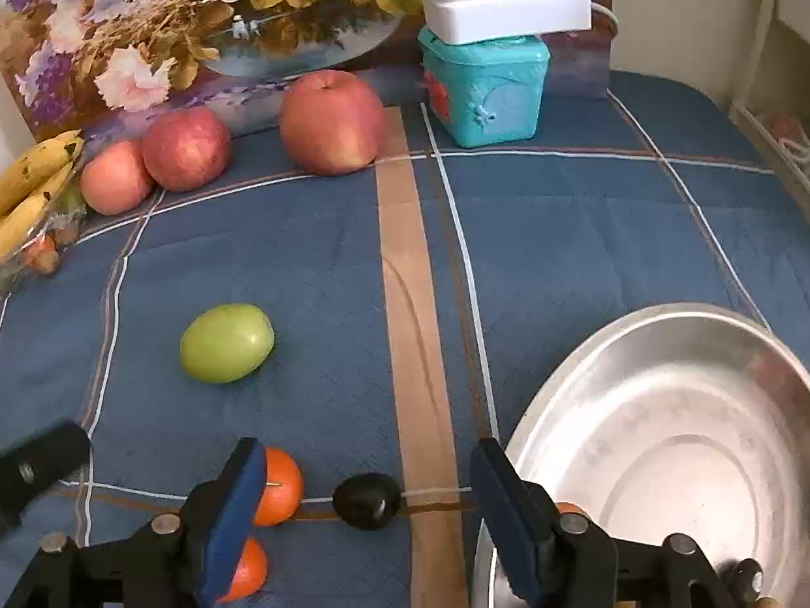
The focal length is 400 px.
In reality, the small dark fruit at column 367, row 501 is one inch wide.
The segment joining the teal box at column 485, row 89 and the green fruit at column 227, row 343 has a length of nine inches.
